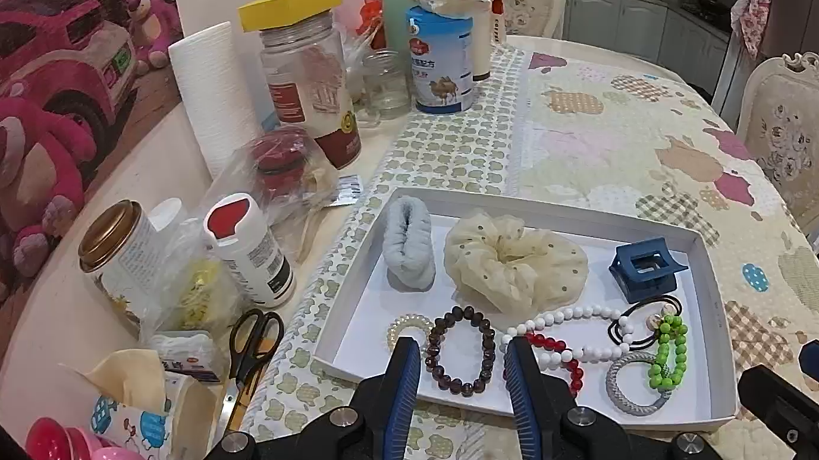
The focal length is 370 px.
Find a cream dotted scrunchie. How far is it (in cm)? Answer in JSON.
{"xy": [515, 265], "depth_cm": 30.7}
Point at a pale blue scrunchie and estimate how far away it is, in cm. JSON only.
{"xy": [408, 242], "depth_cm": 31.5}
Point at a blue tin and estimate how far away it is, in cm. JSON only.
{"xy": [441, 60], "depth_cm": 49.0}
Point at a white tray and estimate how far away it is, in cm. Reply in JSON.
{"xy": [718, 319], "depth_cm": 27.4}
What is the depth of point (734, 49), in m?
1.435
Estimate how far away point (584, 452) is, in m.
0.070
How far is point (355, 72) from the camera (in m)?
0.519
